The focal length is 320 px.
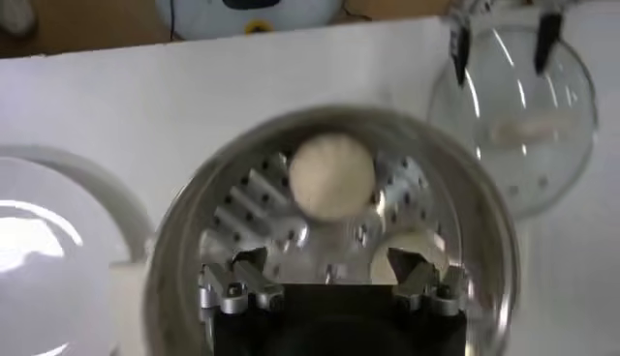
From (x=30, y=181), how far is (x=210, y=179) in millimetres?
279

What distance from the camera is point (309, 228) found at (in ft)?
1.002

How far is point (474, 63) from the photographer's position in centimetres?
47.4

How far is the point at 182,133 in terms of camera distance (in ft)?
1.390

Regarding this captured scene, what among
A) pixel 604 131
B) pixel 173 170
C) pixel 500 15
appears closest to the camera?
pixel 173 170

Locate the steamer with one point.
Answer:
[194, 203]

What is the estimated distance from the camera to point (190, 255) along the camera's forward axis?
0.926 feet

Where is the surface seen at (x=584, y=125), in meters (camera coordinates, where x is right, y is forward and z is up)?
(0.435, 0.511, 0.091)

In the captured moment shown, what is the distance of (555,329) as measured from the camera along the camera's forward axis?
55.4 cm

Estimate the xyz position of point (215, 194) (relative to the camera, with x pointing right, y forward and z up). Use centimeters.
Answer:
(-8.6, 28.2, -1.2)

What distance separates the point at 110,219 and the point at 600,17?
768 mm

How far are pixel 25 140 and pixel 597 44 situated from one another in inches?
32.53

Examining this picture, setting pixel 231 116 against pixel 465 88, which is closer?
pixel 231 116

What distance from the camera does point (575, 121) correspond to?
0.508 m

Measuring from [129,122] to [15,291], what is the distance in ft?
0.856

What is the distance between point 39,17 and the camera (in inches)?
39.87

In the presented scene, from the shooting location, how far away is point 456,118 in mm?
479

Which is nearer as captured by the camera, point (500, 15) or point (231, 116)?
point (231, 116)
